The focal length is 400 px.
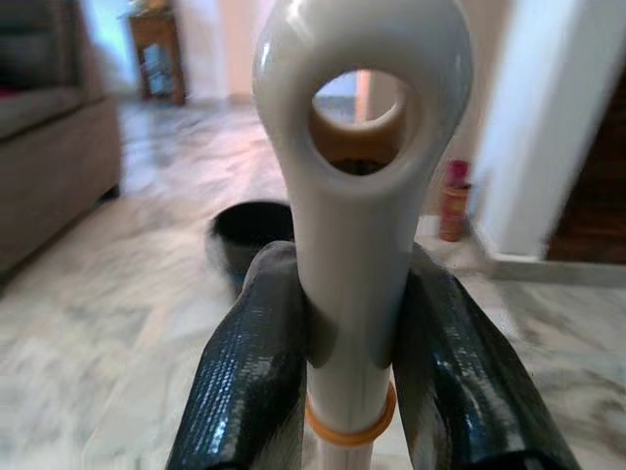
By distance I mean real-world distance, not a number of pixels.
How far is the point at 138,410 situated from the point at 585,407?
1043 millimetres

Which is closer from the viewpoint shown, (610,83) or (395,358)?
(395,358)

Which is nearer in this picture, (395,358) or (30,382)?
(395,358)

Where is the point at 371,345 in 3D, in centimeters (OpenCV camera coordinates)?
(1.1, 2.3, 8.1)

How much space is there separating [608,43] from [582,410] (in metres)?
0.852

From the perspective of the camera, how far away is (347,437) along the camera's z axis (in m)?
0.103

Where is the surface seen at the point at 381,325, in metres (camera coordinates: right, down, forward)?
(0.013, 0.018, 0.078)

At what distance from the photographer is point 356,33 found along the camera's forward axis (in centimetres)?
7.7

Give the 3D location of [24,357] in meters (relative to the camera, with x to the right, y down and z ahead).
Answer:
(-0.772, 0.330, 1.055)

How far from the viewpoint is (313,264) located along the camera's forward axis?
70mm

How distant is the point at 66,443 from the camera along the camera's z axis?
2.880ft

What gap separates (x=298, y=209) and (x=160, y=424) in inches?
40.01

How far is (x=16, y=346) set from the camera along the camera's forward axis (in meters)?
1.087

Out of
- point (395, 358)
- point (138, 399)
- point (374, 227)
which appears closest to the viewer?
point (374, 227)

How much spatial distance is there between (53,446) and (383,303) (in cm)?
109.0

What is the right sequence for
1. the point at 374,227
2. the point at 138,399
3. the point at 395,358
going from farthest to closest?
the point at 138,399 → the point at 395,358 → the point at 374,227

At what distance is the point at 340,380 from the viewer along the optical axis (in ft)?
0.289

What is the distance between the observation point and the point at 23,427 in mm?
906

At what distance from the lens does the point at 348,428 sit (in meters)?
0.101

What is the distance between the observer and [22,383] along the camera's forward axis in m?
0.992

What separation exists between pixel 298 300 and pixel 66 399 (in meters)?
1.137

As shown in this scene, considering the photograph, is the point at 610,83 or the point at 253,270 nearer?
the point at 253,270

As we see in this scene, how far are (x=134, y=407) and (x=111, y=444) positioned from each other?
8.4cm
